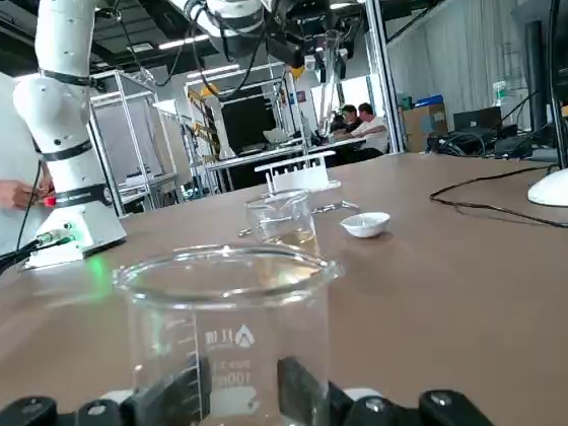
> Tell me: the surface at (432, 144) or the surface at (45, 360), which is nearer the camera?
the surface at (45, 360)
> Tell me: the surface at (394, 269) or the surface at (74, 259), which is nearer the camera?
the surface at (394, 269)
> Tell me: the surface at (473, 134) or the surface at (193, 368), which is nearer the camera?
the surface at (193, 368)
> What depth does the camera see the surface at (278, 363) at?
4 inches
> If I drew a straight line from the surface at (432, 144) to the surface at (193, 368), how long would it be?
56 inches
